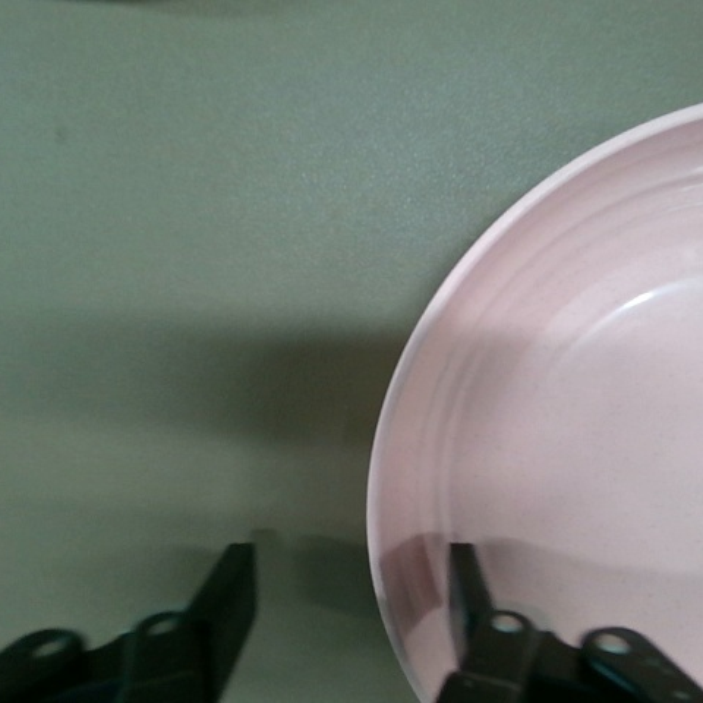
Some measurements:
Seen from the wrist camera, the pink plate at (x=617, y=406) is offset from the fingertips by 7.2 cm right.
